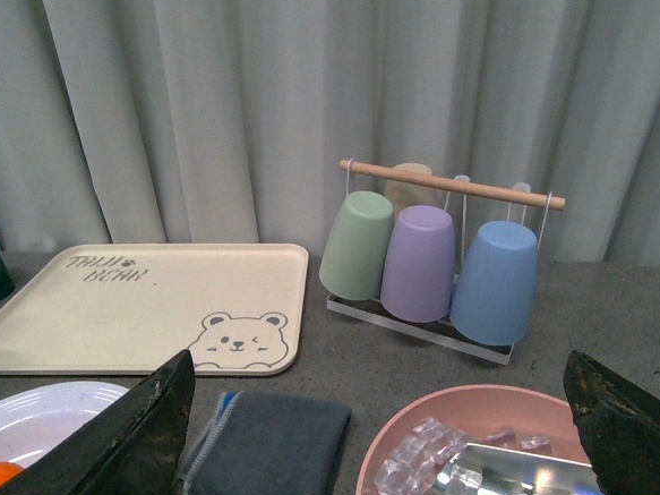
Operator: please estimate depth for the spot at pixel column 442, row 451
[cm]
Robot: Looking through the camera, the spot at pixel column 442, row 451 is about 31 cm away.
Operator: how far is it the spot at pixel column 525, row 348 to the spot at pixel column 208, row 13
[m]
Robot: Measured point to point, the spot at pixel column 525, row 348 and the spot at pixel column 208, row 13 are 0.53 m apart.
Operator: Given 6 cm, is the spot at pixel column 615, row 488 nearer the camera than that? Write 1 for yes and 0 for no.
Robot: 0
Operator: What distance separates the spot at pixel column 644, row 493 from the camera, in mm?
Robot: Relative to the camera, the spot at pixel column 644, row 493 sits at a depth of 77 mm.
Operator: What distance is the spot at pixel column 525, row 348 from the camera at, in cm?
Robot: The estimated depth of the spot at pixel column 525, row 348 from the camera is 51 cm.
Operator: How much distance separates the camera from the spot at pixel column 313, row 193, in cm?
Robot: The z-distance from the camera to the spot at pixel column 313, row 193 is 65 cm.
